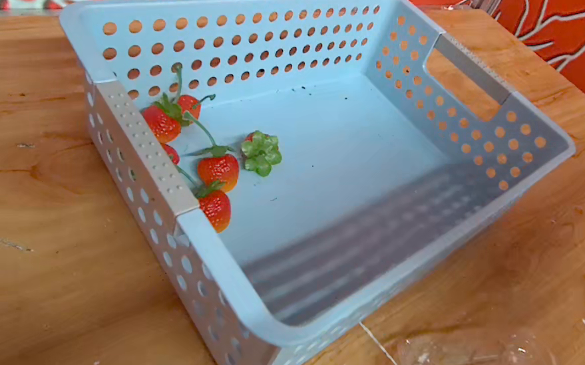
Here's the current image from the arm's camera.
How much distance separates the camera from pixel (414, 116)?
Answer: About 40.9 cm.
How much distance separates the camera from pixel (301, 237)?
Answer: About 29.3 cm.
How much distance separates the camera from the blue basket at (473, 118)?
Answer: About 36.7 cm.
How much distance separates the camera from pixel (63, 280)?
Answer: About 23.6 cm.
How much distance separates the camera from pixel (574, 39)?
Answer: About 66.4 cm.
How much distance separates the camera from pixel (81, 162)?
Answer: About 28.5 cm.
